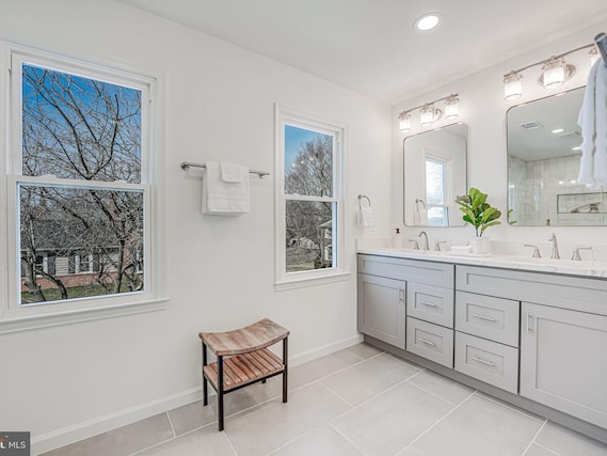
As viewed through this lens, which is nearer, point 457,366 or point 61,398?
point 61,398

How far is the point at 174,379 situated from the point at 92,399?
438mm

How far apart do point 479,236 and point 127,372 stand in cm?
265

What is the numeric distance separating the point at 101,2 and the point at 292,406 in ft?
8.78

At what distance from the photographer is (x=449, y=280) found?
2.17m

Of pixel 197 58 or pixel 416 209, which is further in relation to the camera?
pixel 416 209

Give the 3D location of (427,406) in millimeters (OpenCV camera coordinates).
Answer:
(792, 1144, 1902)

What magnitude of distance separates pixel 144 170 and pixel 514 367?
2622mm

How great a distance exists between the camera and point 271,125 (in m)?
2.32

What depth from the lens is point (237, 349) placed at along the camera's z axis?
5.59 ft

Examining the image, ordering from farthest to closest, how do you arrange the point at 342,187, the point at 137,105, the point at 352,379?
1. the point at 342,187
2. the point at 352,379
3. the point at 137,105

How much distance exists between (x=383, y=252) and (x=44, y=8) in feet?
8.99

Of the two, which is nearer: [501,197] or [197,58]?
[197,58]

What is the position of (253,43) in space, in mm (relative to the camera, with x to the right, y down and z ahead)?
(-365, -1336, 2118)

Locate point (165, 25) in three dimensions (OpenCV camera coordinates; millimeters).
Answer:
(-879, -1292, 1853)

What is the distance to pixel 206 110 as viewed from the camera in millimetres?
2012

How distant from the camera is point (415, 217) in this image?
9.91ft

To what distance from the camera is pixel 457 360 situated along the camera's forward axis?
2131 millimetres

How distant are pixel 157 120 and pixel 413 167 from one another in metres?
2.38

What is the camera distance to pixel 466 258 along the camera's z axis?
82.6 inches

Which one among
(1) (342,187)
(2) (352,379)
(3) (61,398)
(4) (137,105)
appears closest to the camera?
(3) (61,398)

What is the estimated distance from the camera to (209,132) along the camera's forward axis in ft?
6.64

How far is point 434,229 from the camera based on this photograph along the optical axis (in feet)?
9.40
